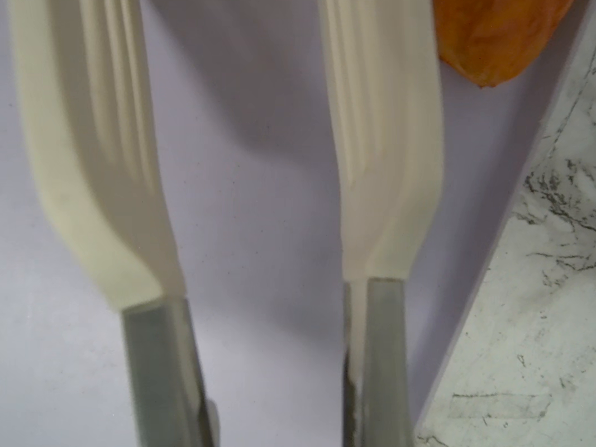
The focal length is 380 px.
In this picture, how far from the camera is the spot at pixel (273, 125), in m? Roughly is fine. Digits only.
0.12

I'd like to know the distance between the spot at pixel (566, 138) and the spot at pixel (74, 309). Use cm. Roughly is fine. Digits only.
19

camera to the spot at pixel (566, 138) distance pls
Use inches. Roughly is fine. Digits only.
6

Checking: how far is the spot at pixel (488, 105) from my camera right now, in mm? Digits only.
136

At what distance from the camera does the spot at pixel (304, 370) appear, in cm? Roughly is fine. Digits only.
14

